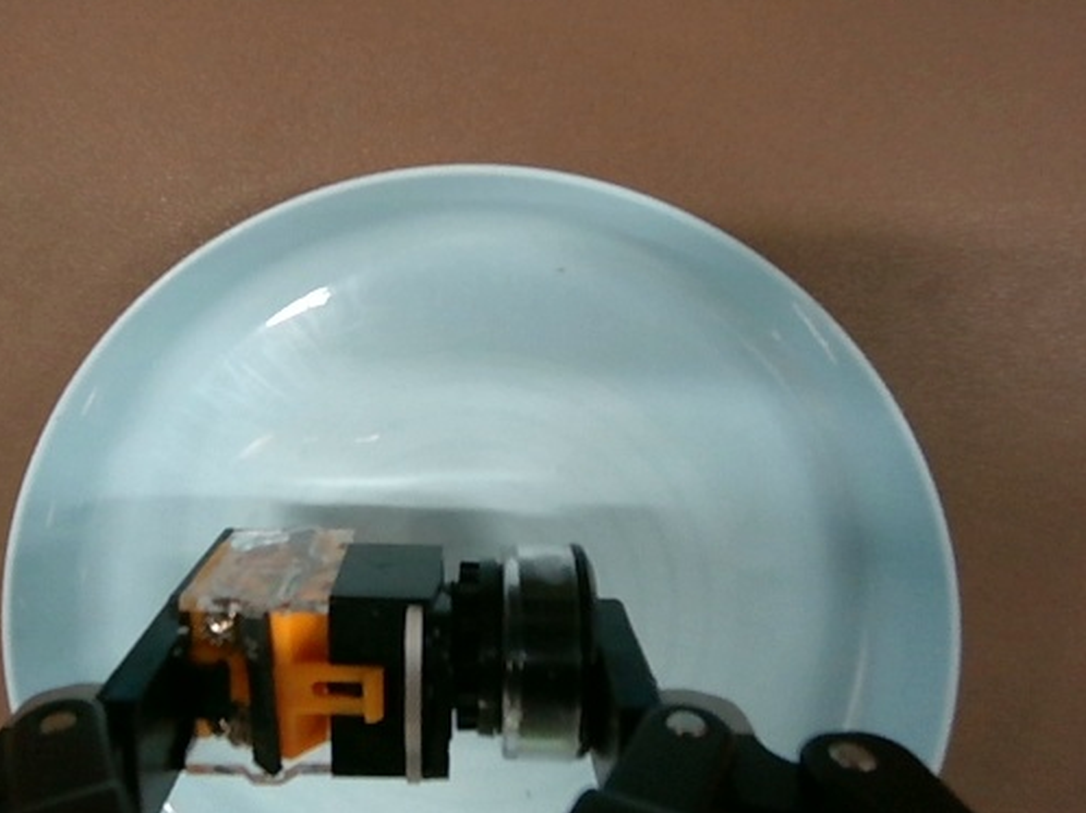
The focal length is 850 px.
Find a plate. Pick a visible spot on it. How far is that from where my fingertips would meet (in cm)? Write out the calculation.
Where the fingertips would meet: at (394, 662), depth ~ 16.4 cm
Plate: at (480, 360), depth ~ 17.4 cm
Forward = object depth - fingertip depth = 17.4 - 16.4 = 1.0 cm
Right of the fingertips ~ 1.7 cm
Down from the fingertips ~ -5.9 cm
Distance = sqrt(forward**2 + right**2 + down**2) = sqrt(1.0**2 + 1.7**2 + (-5.9)**2) = 6.2 cm
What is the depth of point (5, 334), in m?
0.184
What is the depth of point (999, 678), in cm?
17.9
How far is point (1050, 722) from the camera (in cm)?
18.0
